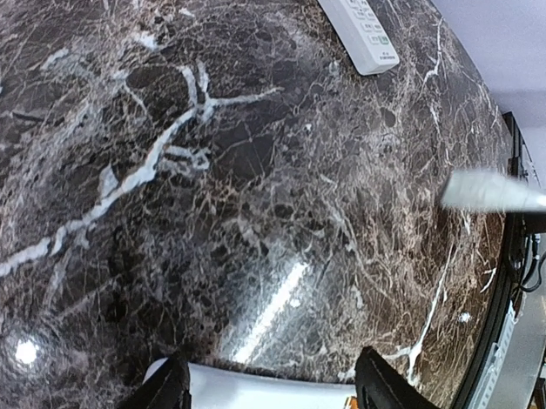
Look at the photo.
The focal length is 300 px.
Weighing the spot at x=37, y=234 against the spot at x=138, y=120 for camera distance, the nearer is the spot at x=37, y=234.
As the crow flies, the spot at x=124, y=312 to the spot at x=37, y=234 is 1.9 inches.
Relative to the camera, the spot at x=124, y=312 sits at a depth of 4.2 inches.
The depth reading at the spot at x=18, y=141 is 3.6 inches.
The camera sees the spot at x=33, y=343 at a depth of 3.3 inches.
